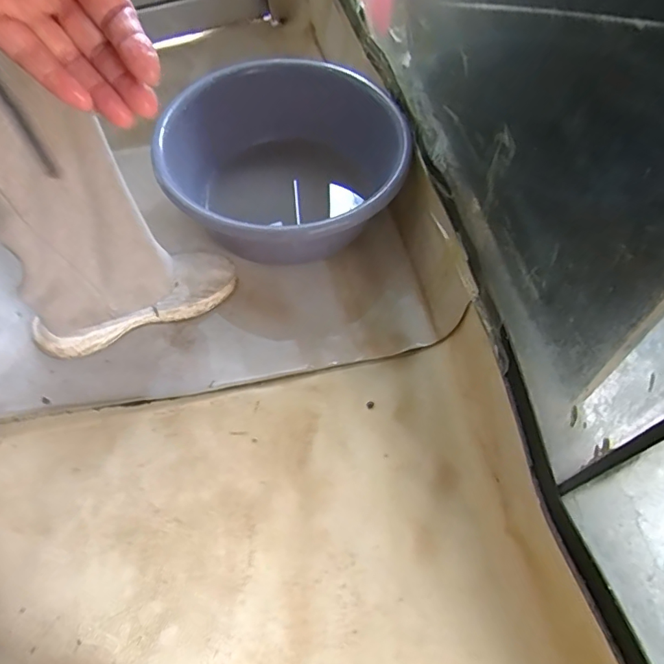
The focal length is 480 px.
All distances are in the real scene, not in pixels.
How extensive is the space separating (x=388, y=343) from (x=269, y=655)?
0.38m

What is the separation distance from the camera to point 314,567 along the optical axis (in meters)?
0.51

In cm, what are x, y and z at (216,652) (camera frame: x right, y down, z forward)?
(-11.5, 31.8, 47.3)

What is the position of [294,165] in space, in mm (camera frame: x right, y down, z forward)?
(-63, -282, 807)

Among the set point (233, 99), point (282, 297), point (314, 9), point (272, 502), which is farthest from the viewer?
point (314, 9)

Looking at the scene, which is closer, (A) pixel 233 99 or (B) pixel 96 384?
(B) pixel 96 384

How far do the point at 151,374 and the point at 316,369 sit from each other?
0.22 m

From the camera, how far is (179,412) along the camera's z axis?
60.0cm

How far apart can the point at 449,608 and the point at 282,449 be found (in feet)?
0.81

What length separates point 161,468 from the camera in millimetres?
562

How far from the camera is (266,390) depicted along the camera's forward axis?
61.4 cm

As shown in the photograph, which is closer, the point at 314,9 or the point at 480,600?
the point at 480,600

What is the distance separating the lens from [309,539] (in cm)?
52.7

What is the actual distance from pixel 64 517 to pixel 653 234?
614 mm

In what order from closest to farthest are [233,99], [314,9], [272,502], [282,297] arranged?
[272,502], [282,297], [233,99], [314,9]

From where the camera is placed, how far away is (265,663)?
468 mm

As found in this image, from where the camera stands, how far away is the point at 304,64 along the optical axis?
0.73 m

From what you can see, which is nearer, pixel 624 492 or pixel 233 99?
pixel 624 492

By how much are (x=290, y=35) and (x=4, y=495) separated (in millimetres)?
962

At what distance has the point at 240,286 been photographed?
2.268 ft

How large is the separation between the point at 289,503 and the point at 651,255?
429 millimetres

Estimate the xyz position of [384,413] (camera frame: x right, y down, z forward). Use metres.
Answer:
(0.067, 0.103, 0.601)

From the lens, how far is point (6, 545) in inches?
20.29
